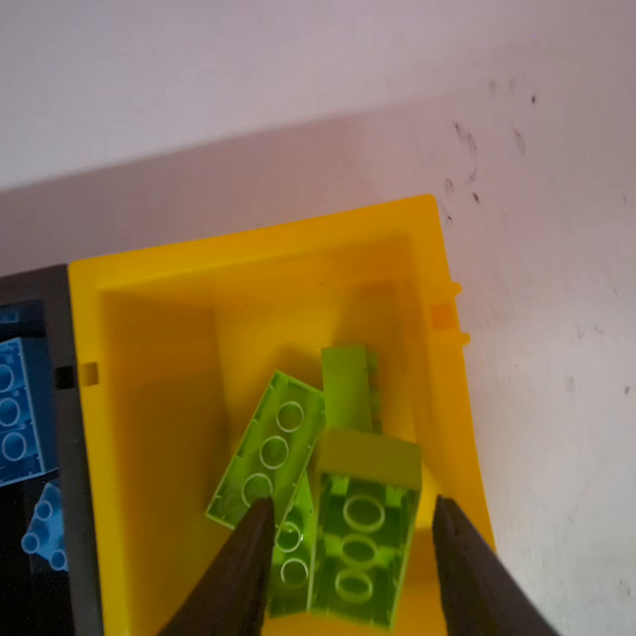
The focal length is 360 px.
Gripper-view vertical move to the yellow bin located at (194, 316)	Up.
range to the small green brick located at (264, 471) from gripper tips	0.079 m.
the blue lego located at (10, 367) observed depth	0.177 m.
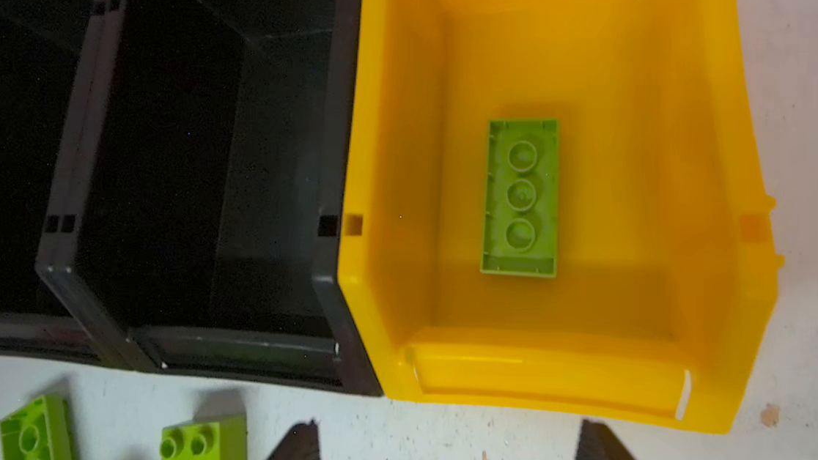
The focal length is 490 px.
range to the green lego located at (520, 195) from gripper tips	0.130 m.
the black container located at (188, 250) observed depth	0.241 m.
